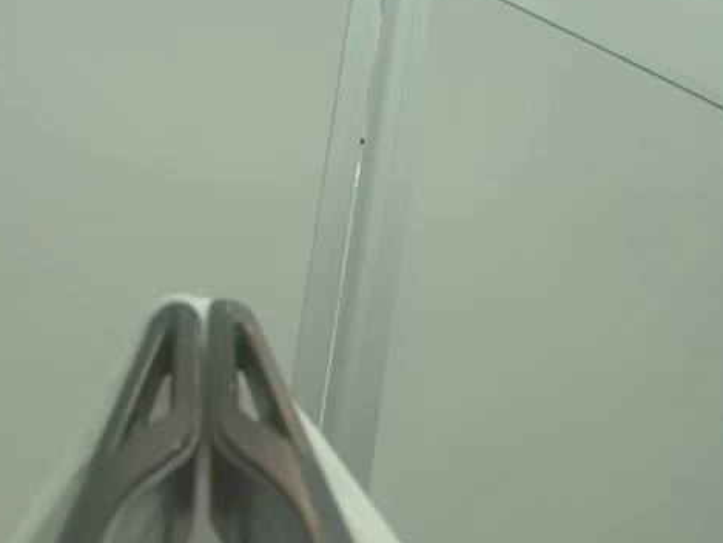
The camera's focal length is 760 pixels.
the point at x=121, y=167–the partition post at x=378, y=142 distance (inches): 8.5
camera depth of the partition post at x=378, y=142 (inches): 24.0
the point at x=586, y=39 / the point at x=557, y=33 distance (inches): 1.4
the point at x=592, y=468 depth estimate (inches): 28.0
